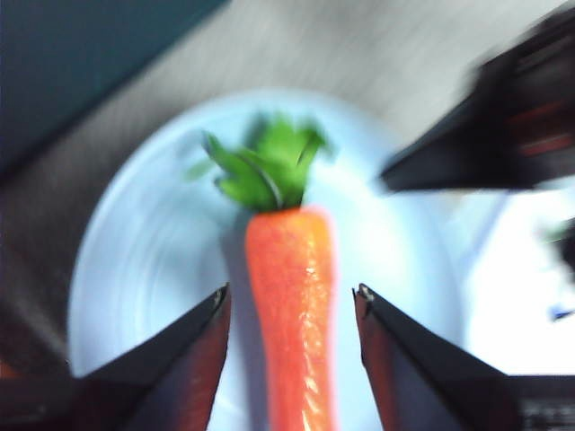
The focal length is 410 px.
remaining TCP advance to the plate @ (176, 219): 0.10 metres.
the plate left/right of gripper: Left.
